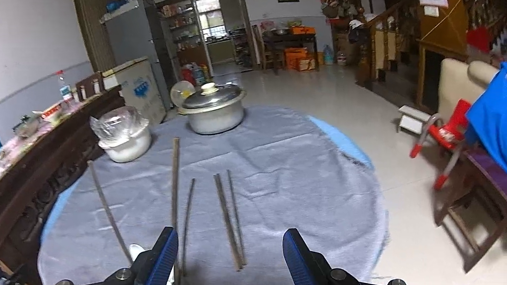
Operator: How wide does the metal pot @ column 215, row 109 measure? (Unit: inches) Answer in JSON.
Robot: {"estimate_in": 7.4}
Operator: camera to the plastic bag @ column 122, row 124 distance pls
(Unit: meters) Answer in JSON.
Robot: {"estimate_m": 0.580}
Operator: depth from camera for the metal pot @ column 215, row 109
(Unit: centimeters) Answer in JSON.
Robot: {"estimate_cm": 60.1}
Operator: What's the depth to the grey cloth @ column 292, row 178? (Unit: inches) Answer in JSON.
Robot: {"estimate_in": 16.9}
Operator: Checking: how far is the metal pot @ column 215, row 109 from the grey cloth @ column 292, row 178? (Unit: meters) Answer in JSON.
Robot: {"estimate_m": 0.305}
